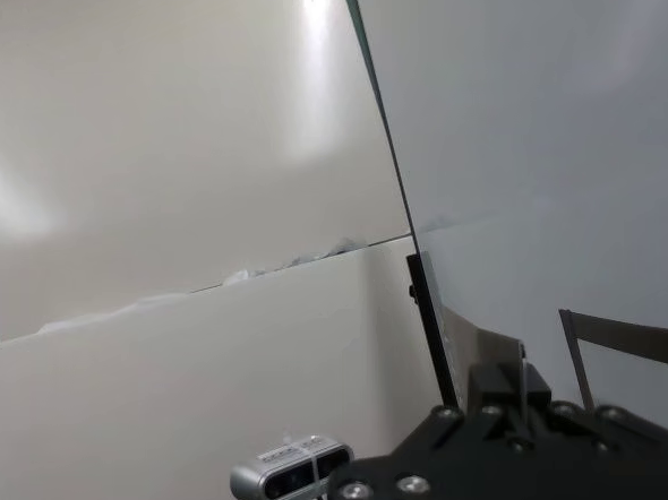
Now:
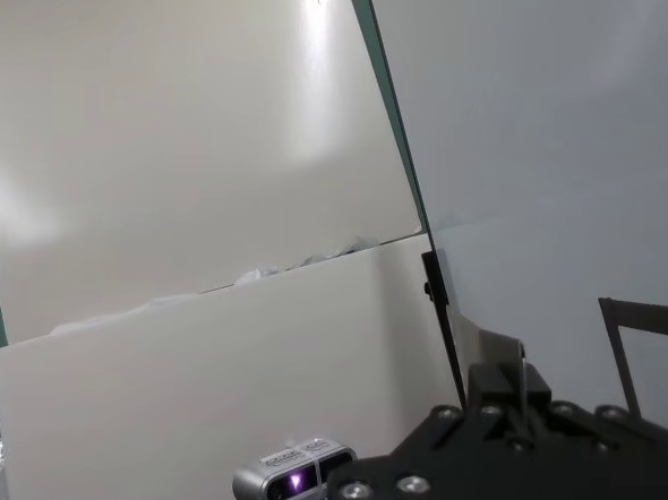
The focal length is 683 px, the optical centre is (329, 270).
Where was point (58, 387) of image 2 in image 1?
[44, 385]
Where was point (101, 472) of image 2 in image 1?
[85, 471]
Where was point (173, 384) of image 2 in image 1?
[159, 383]
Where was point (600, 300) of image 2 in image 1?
[561, 311]
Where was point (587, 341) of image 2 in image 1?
[550, 351]
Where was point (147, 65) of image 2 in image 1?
[140, 62]
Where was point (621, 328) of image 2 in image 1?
[578, 340]
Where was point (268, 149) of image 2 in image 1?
[260, 149]
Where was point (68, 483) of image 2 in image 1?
[52, 482]
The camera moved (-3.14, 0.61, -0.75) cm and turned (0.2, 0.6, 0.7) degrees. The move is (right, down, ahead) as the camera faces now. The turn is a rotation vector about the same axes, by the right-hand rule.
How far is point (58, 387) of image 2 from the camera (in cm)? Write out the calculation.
In image 1: (44, 385)
Lens distortion: small
Corrected for the turn = (44, 385) rotated by (-0.2, -0.6, -0.7) degrees = (37, 392)
Disparity in x = 37 - 58 = -21 px
Pixels from centre = 37 - 329 = -292 px
Depth = (focal length * move right - pixels from centre * move ahead) / disparity = (683 * (-3.14) - (-292) * (-0.75)) / (-21) = (-2144.62 - 219) / (-21) = -2363.62 / (-21) = 112.6 cm
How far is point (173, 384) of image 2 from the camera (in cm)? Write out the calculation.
In image 1: (159, 383)
Lens distortion: small
Corrected for the turn = (159, 383) rotated by (-0.2, -0.6, -0.7) degrees = (153, 388)
Disparity in x = 153 - 173 = -20 px
Pixels from centre = 153 - 329 = -176 px
Depth = (focal length * move right - pixels from centre * move ahead) / disparity = (683 * (-3.14) - (-176) * (-0.75)) / (-20) = (-2144.62 - 132) / (-20) = -2276.62 / (-20) = 113.8 cm
